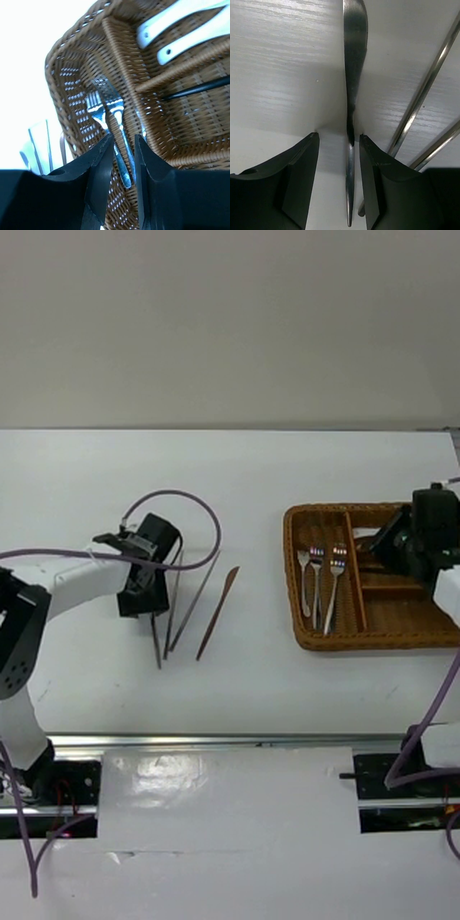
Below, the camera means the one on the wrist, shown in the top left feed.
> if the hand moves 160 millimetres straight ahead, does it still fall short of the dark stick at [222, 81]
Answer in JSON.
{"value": false}
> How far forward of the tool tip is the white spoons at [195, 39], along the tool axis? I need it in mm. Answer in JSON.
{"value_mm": 106}
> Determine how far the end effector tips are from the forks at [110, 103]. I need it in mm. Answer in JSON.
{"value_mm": 132}
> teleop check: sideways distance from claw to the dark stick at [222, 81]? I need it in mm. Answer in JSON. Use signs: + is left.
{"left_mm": -101}
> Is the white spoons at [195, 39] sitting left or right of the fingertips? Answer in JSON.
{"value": "right"}
